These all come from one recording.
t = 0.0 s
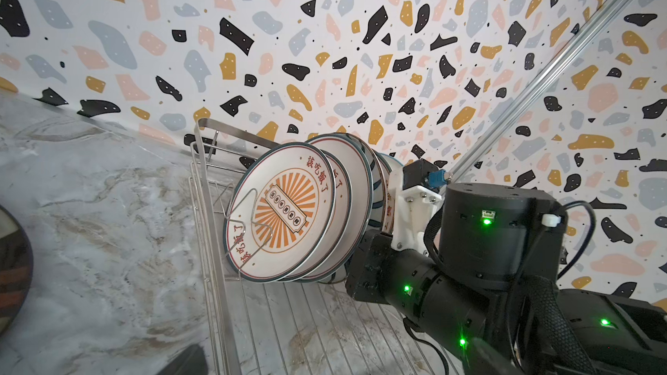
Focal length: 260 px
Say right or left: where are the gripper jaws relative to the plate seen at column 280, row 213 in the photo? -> right
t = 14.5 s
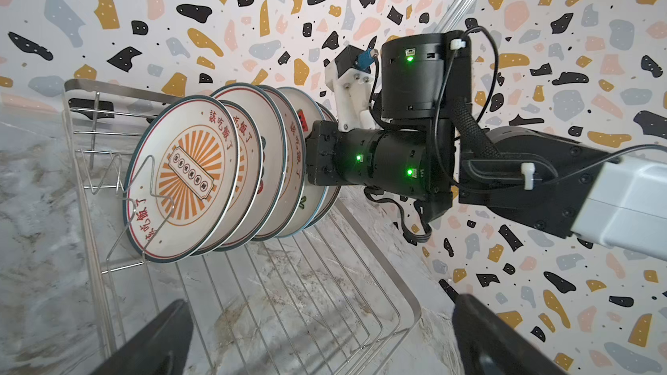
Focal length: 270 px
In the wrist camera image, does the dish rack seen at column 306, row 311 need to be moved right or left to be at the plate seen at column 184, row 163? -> left
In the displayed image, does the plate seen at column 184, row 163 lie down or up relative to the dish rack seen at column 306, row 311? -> up
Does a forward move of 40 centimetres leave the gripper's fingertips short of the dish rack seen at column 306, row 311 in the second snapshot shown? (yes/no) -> no
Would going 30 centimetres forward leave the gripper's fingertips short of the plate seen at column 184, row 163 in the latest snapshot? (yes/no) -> no
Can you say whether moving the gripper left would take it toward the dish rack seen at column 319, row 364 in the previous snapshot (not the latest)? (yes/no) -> yes
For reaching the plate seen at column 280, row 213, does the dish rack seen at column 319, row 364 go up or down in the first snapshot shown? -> up
